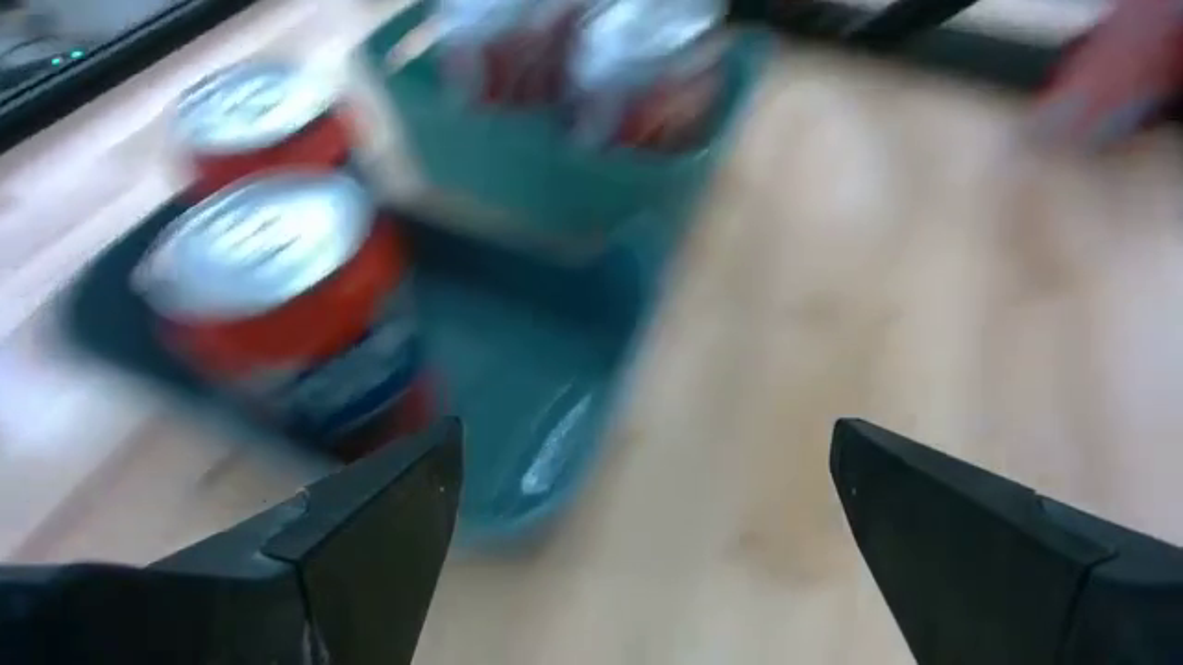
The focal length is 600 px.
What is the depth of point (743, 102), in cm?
29.8
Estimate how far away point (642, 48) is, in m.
0.245
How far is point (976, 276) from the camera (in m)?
0.329
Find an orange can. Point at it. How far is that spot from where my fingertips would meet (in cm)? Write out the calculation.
Where the fingertips would meet: pixel (652, 443), depth ≈ 11.0 cm
Orange can: pixel (265, 120), depth ≈ 19.9 cm
Ahead = object depth - fingertip depth = 19.9 - 11.0 = 8.9 cm
Right of the fingertips ≈ -12.1 cm
Down from the fingertips ≈ -9.2 cm
Total distance = √(ahead² + right² + down²) = √(8.9² + (-12.1)² + (-9.2)²) = 17.6 cm
